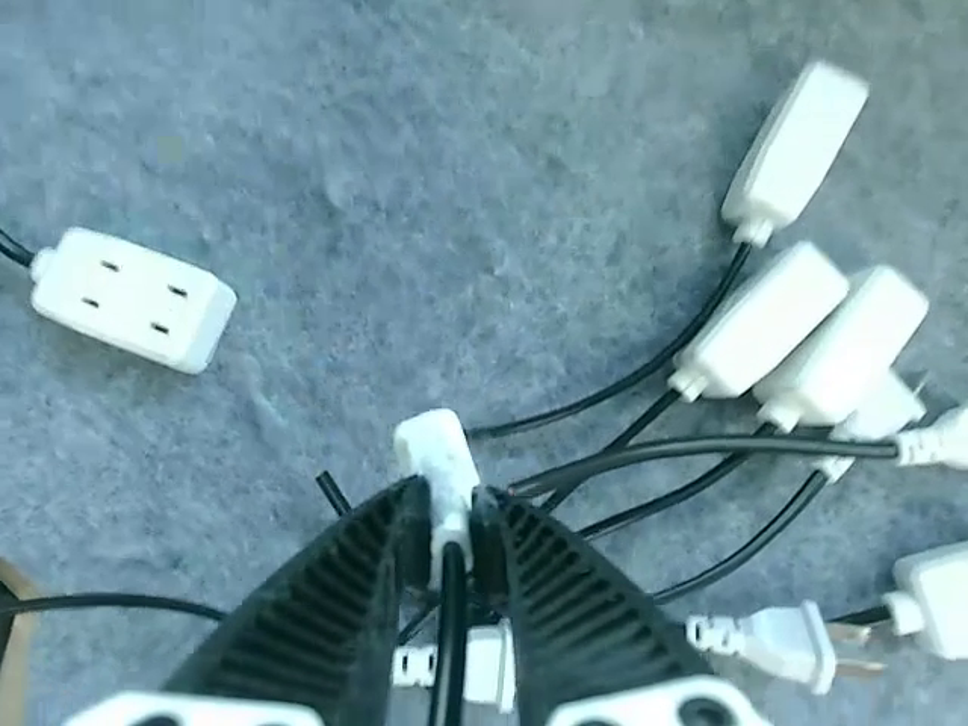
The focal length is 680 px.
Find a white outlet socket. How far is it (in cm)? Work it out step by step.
Position in the image: (133, 301)
Edges: (33, 260), (222, 331)
Span in the image = sqrt((222 - 33)^2 + (331 - 260)^2) = 202 px
True span ≈ 6.0 cm
Distance = focal length * true span / span in the image = 680 * 6.0 / 202 = 20.2 cm
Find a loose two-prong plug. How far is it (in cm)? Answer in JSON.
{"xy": [779, 642], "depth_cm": 19.0}
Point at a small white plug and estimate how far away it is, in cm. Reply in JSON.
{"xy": [430, 449], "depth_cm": 14.4}
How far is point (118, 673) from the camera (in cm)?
20.1
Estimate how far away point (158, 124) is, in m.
0.233
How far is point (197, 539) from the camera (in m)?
0.209
